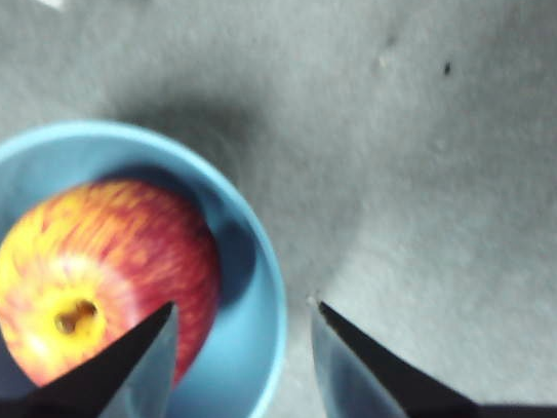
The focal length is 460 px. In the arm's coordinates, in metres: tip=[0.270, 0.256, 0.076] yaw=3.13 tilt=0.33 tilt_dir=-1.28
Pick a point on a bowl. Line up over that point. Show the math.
Bowl: pixel (266, 276)
Spot straight below the gripper: (257, 285)
Offset right in the picture ≈ 0.003 m
Offset up in the picture ≈ 0.005 m
Picture right, in the arm's axes = (cos(yaw), sin(yaw)) = (cos(3.13), sin(3.13)) = (-1.000, 0.012)
Picture up, in the arm's axes = (-sin(yaw), cos(yaw)) = (-0.012, -1.000)
Move = offset right × picture right + offset up × picture up = 0.003 × (-1.000, 0.012) + 0.005 × (-0.012, -1.000) = (-0.003, -0.005) m
Goal = tip + move = (0.270, 0.256) + (-0.003, -0.005) = (0.267, 0.251) m
Length of the move = √((-0.003)² + (-0.005)²) = 0.006 m
Lined up already (within 0.02 m)? 0.006 < 0.02, so yes
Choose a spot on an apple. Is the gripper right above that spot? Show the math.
Apple: pixel (108, 280)
Spot straight below the gripper: (257, 285)
Offset right in the picture ≈ -0.043 m
Offset up in the picture ≈ 0.008 m
Picture right, in the arm's axes = (cos(yaw), sin(yaw)) = (cos(3.13), sin(3.13)) = (-1.000, 0.012)
Picture up, in the arm's axes = (-sin(yaw), cos(yaw)) = (-0.012, -1.000)
Move = offset right × picture right + offset up × picture up = -0.043 × (-1.000, 0.012) + 0.008 × (-0.012, -1.000) = (0.043, -0.009) m
Goal = tip + move = (0.270, 0.256) + (0.043, -0.009) = (0.313, 0.247) m
Length of the move = √(0.043² + (-0.009)²) = 0.044 m
Lined up (within 0.02 m)? 0.044 ≥ 0.02, so no
